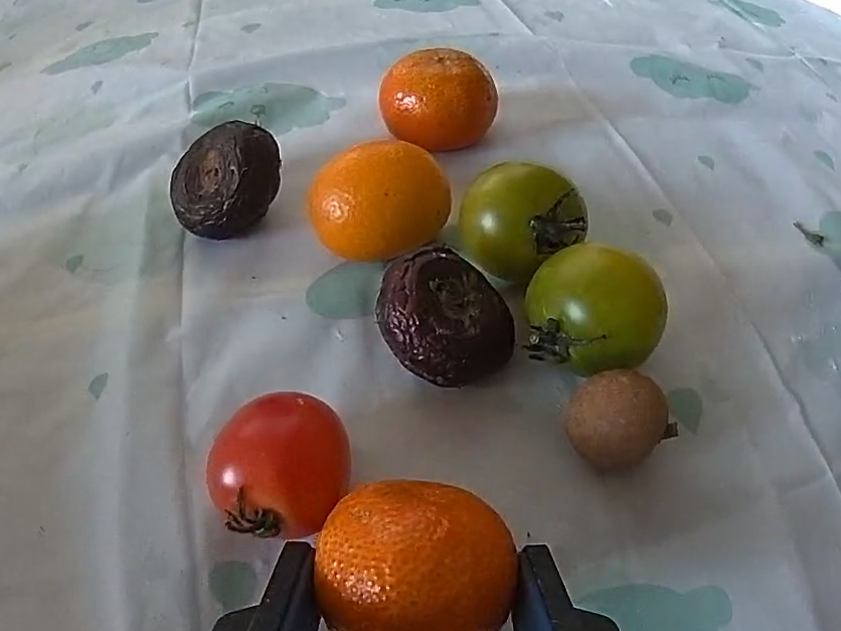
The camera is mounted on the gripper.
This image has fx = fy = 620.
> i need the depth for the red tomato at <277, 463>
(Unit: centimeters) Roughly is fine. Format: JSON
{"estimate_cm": 12}
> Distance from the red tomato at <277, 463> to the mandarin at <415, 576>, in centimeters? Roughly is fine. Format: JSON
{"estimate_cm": 4}
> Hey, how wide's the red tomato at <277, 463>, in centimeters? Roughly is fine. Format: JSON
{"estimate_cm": 3}
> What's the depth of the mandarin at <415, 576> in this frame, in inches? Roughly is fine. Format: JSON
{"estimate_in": 4}
